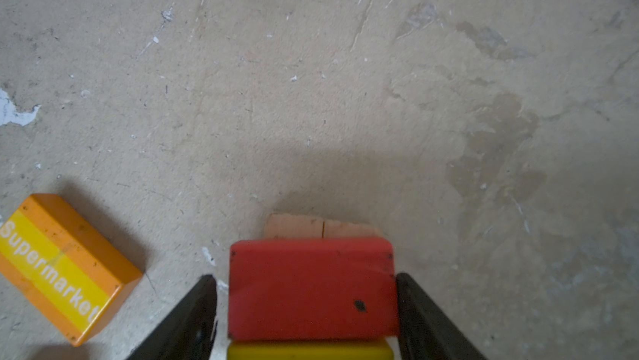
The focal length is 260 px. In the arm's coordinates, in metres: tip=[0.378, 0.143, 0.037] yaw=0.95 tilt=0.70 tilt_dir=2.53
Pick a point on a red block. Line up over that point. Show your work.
Red block: at (310, 288)
Where the gripper would land: (300, 290)
Offset right in the image ≈ 0.004 m
Offset up in the image ≈ 0.002 m
Image right, in the arm's axes = (cos(yaw), sin(yaw)) = (cos(0.95), sin(0.95)) = (0.582, 0.813)
Image up, in the arm's axes = (-sin(yaw), cos(yaw)) = (-0.813, 0.582)
Move = offset right * image right + offset up * image up = 0.004 * (0.582, 0.813) + 0.002 * (-0.813, 0.582) = (0.001, 0.004) m
New position = tip + move = (0.378, 0.143) + (0.001, 0.004) = (0.379, 0.147) m
Distance to move = sqrt(0.001^2 + 0.004^2) = 0.004 m
Lined up before the move (within 0.02 m)? 0.004 < 0.02, so yes
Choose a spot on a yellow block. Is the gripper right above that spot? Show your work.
Yellow block: at (335, 356)
Where the gripper would land: (300, 290)
Offset right in the image ≈ 0.011 m
Offset up in the image ≈ -0.018 m
Image right, in the arm's axes = (cos(yaw), sin(yaw)) = (cos(0.95), sin(0.95)) = (0.582, 0.813)
Image up, in the arm's axes = (-sin(yaw), cos(yaw)) = (-0.813, 0.582)
Move = offset right * image right + offset up * image up = 0.011 * (0.582, 0.813) + (-0.018) * (-0.813, 0.582) = (0.021, -0.002) m
New position = tip + move = (0.378, 0.143) + (0.021, -0.002) = (0.399, 0.141) m
Distance to move = sqrt(0.021^2 + (-0.002)^2) = 0.021 m
Lined up (within 0.02 m)? 0.021 >= 0.02, so no
